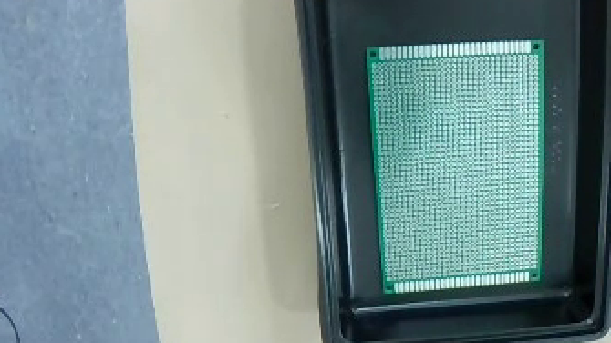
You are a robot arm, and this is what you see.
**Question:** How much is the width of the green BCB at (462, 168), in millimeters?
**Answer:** 79 millimeters

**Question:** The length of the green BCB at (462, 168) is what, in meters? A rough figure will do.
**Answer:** 0.12 meters

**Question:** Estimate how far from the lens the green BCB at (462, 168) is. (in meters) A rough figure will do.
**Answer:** 0.30 meters

